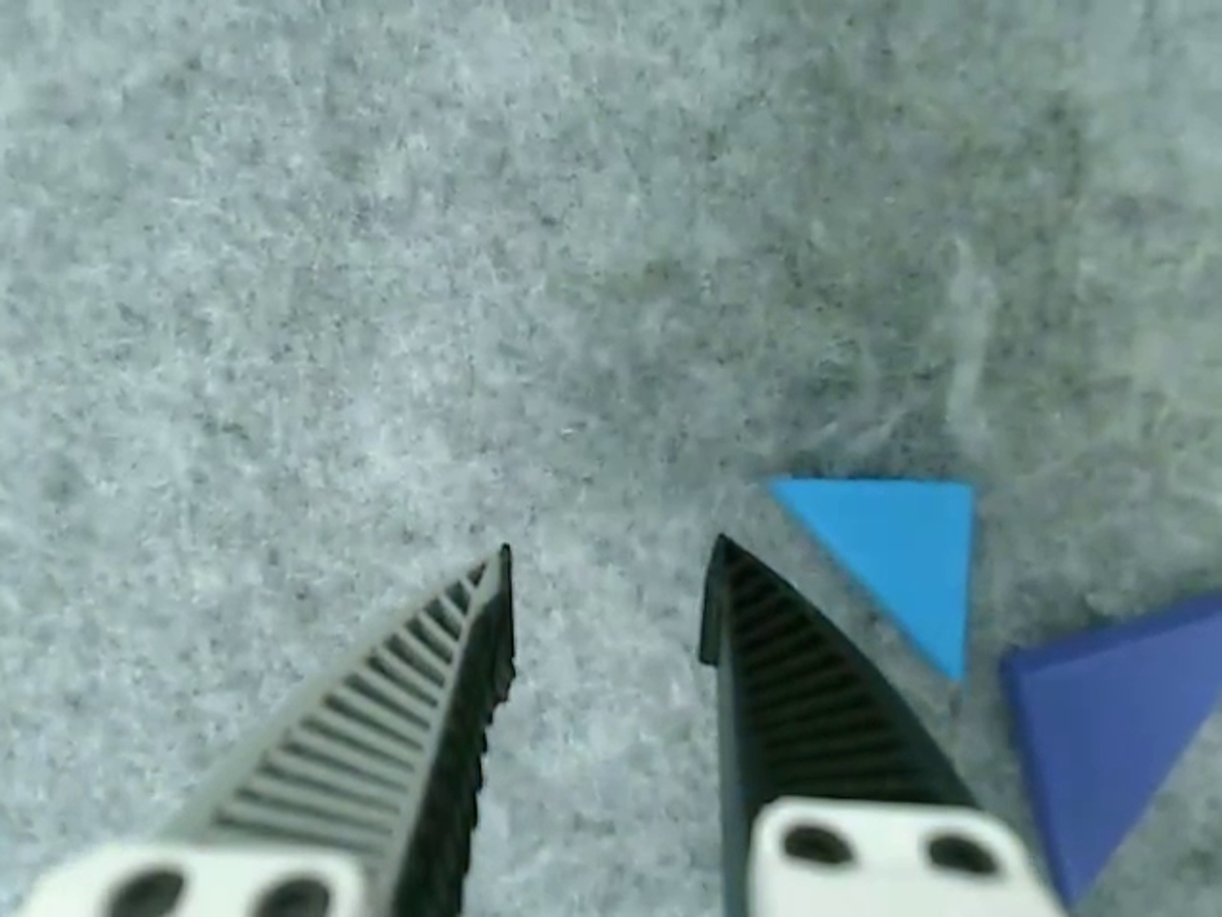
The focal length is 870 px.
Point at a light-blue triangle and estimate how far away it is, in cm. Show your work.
Location: (890, 545)
Endpoints: (864, 582), (965, 486)
Size in pixels = √((965 - 864)² + (582 - 486)²) = 139 px
Real size ≈ 2.2 cm
Depth = focal length × real size / size in pixels = 870 × 2.2 / 139 = 13.8 cm
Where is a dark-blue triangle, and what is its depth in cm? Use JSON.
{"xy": [1108, 719], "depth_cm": 14.3}
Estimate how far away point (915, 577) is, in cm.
14.1
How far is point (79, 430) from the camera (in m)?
0.142
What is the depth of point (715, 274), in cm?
14.1
